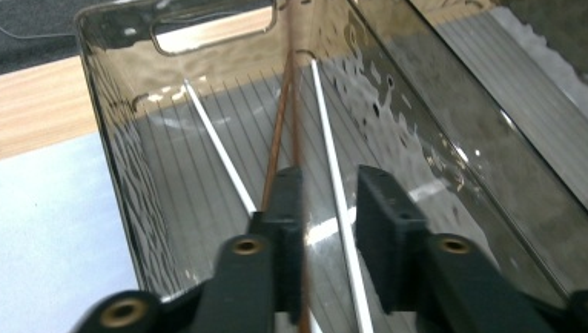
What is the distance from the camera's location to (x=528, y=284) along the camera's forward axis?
0.478 ft

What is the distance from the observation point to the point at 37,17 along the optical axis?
3.687ft

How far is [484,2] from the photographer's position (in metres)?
0.318

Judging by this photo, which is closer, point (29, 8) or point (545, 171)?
point (545, 171)

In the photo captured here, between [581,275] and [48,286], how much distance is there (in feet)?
0.928

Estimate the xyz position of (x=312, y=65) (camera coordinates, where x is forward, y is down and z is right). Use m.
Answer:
(0.272, -0.082, 0.015)

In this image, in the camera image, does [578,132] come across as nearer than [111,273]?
No

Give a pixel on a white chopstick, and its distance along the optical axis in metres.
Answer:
(326, 131), 0.242 metres

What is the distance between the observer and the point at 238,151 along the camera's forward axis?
0.234m

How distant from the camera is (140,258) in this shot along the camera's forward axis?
0.129m

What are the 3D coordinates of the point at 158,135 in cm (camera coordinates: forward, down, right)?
(23.7, -2.2, -9.5)

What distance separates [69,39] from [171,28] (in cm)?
113.5

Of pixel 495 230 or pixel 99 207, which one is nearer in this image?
pixel 495 230

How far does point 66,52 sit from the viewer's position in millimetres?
1067

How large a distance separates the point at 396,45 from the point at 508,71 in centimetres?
13.1

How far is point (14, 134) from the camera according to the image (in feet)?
0.822

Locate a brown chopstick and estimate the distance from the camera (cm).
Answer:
(280, 125), 24.1 cm

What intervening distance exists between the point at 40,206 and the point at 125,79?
9.8 cm

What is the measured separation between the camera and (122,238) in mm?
204
